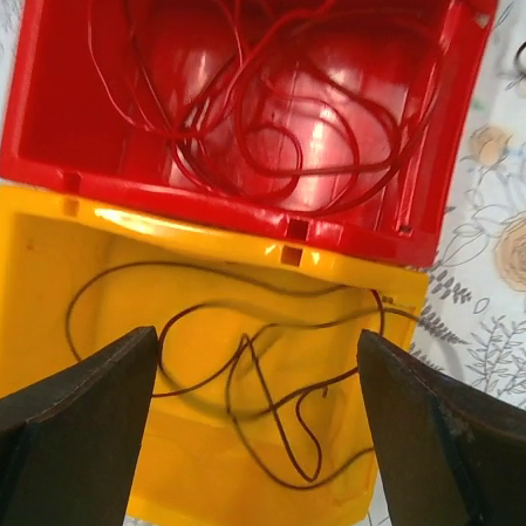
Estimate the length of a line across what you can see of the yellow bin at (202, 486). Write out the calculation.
Actual size ≈ 11.7 cm
Edge pixels: (147, 519), (214, 229)
Size in the image = √((214 − 147)² + (519 − 229)²) = 298 px
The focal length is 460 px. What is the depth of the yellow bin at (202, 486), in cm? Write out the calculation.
Distance = focal length × actual size / size in the image = 460 × 11.7 / 298 = 18.1 cm
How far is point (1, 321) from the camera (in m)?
0.189
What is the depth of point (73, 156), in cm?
20.3
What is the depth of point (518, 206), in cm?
21.9
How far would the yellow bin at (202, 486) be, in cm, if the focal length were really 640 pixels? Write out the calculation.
Distance = focal length × actual size / size in the image = 640 × 11.7 / 298 = 25.1 cm
